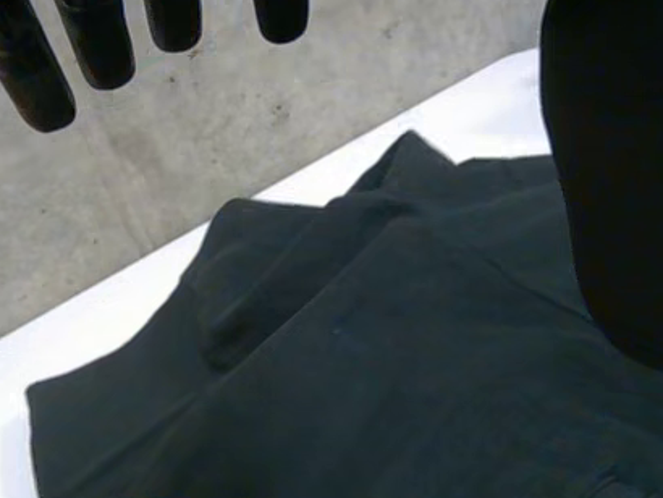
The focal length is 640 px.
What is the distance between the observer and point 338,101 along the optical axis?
79.6 cm

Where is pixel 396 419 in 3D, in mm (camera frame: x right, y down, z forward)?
(25, 66, 244)

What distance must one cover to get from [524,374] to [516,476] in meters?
0.04

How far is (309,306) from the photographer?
11.62 inches

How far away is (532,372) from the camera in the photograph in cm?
24.4

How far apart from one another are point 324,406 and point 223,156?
0.49m

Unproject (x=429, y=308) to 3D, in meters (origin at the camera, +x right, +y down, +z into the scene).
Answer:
(0.042, 0.026, 0.280)

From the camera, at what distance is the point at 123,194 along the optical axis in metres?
0.64

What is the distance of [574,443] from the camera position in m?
0.21

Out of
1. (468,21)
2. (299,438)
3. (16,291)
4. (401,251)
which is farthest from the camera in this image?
(468,21)

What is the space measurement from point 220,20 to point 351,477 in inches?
22.62

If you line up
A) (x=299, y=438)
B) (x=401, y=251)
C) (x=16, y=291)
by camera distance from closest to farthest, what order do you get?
(x=299, y=438) < (x=401, y=251) < (x=16, y=291)

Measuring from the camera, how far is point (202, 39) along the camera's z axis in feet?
2.21

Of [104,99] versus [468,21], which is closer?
[104,99]

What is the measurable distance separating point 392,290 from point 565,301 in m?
0.07

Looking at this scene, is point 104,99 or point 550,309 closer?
point 550,309

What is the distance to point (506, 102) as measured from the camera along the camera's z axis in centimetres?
72.8

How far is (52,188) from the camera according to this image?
59.0 centimetres

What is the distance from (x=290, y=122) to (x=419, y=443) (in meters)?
0.57

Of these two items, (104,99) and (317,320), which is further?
(104,99)

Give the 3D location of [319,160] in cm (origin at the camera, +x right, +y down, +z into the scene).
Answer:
(-1.5, -10.6, 77.1)

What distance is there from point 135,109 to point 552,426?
53.3cm

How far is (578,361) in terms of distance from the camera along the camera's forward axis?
0.797 feet
